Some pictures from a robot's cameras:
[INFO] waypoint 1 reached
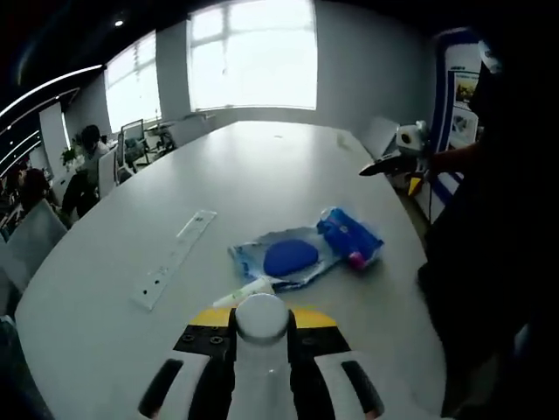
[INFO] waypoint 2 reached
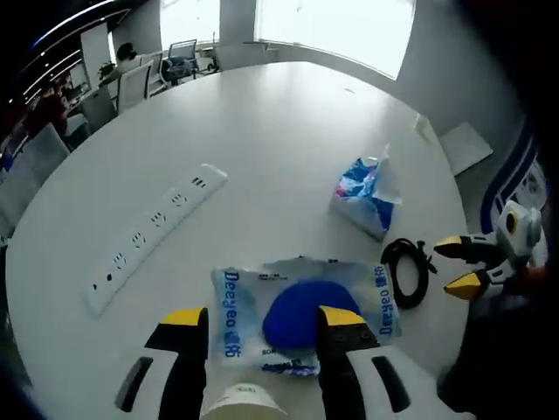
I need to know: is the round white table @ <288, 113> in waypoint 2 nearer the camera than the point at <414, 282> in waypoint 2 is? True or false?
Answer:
False.
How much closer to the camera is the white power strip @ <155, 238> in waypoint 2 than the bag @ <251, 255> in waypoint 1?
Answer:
115 mm.
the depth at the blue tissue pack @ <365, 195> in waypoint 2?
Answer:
~231 mm.
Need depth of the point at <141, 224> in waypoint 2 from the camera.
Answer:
~231 mm.
